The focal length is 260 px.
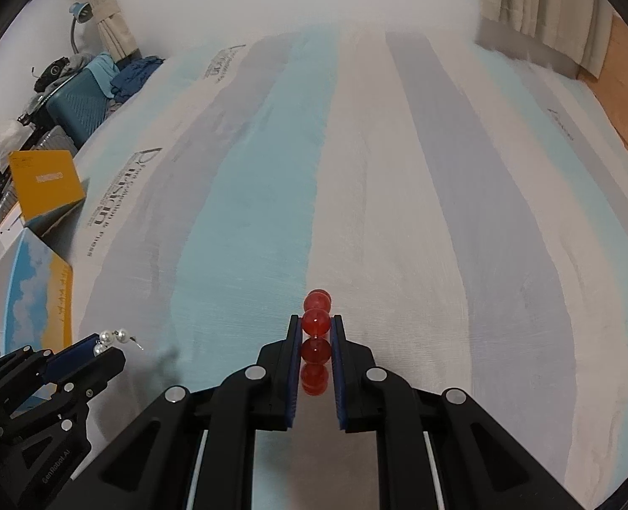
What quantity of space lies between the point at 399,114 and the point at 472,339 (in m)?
0.381

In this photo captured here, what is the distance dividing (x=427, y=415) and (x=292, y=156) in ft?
1.137

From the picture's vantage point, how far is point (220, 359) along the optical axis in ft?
0.678

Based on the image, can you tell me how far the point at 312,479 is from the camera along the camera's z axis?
5.82 inches

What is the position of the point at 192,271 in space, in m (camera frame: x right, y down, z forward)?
(-0.131, 0.018, 0.258)

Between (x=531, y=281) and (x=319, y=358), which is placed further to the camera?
(x=531, y=281)

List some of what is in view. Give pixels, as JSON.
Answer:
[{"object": "yellow box", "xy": [44, 184]}, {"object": "red bead bracelet", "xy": [316, 321]}]

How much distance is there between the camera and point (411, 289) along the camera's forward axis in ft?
0.734

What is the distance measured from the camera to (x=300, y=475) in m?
0.150

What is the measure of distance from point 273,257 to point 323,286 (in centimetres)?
5.9

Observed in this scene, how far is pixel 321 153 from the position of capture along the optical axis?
34.4 cm

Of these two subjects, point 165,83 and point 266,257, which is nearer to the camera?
point 266,257

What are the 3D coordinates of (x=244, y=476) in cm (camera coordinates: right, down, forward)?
(-1.5, 4.7, 3.9)

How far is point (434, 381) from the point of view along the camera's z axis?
178 millimetres

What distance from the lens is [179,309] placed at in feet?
0.773

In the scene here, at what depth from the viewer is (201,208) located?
30.9cm

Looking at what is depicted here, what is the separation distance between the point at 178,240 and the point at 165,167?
0.628ft

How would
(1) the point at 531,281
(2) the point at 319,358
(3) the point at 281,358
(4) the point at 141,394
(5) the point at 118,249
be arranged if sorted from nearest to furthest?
(3) the point at 281,358
(2) the point at 319,358
(4) the point at 141,394
(1) the point at 531,281
(5) the point at 118,249
